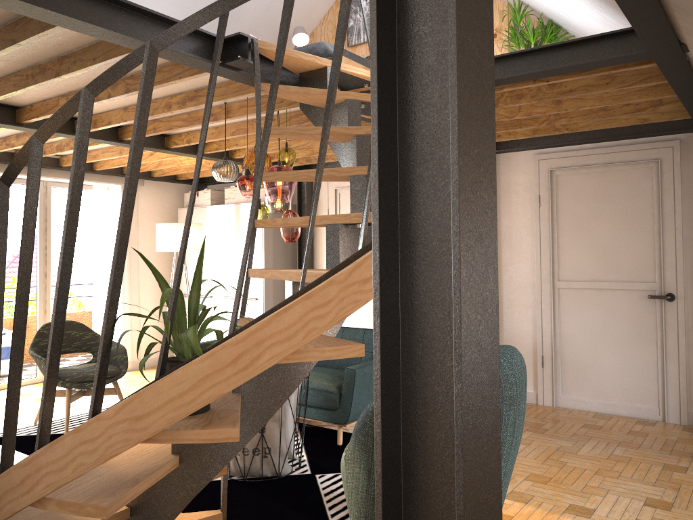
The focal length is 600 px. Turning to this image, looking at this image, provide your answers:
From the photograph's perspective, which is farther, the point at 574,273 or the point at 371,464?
the point at 574,273

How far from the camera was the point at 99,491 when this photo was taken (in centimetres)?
190

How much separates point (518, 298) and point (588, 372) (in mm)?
878

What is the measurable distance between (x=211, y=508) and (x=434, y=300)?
9.70 feet

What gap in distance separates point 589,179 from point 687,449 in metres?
2.28

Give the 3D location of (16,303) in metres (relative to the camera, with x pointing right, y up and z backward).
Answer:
(-1.10, -0.23, -2.00)

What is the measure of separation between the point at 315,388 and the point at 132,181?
9.64 feet

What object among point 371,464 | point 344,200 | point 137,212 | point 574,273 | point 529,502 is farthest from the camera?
point 137,212

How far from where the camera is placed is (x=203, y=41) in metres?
3.00

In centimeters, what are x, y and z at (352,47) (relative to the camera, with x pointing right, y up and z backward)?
(7, 212, -679)

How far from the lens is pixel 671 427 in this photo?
4.75m

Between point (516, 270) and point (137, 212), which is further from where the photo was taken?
point (137, 212)

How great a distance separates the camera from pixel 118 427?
1.77m

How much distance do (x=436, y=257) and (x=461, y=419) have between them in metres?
0.23

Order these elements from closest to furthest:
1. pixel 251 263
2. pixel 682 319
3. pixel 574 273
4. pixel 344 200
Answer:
pixel 251 263
pixel 682 319
pixel 574 273
pixel 344 200

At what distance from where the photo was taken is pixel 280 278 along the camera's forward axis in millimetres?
2438

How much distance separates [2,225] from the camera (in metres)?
2.11

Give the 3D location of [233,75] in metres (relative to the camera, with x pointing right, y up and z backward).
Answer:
(-0.60, 0.84, -3.17)

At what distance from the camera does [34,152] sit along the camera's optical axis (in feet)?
6.48

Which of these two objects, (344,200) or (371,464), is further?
(344,200)

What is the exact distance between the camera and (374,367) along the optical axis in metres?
0.86

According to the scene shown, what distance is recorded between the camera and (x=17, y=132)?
5.29m

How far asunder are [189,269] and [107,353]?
5801mm
